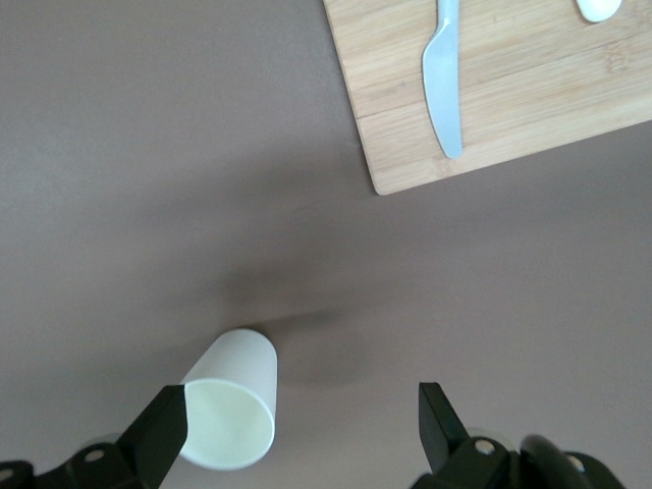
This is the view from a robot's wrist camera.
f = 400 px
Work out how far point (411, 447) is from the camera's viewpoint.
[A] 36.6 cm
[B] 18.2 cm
A
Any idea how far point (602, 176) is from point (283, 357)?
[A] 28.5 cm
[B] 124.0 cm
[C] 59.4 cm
A
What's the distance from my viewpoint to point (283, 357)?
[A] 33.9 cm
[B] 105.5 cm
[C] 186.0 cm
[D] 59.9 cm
A
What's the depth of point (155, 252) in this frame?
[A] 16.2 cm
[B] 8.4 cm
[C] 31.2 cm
C
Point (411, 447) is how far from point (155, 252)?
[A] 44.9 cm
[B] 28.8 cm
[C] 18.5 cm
B
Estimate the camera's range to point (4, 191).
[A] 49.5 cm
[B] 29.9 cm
B
